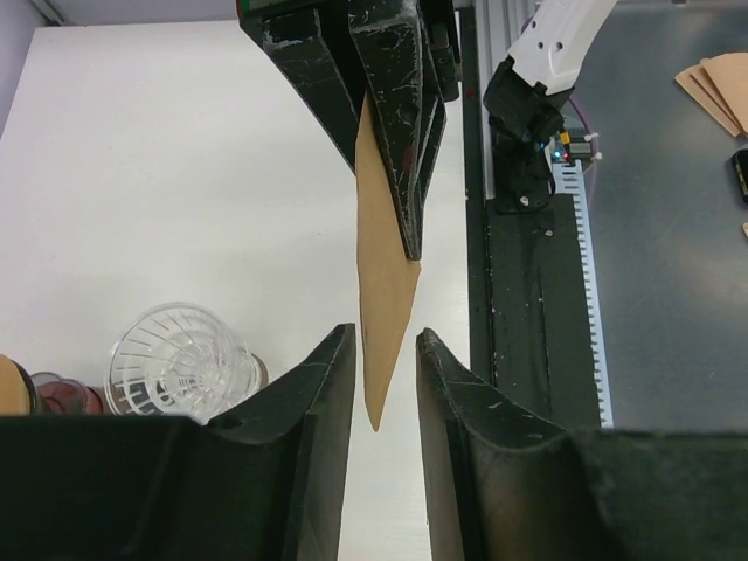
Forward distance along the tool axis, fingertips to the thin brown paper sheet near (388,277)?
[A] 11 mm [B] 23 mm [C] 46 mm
[C]
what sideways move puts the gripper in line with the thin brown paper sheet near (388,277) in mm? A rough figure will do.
2 mm to the right
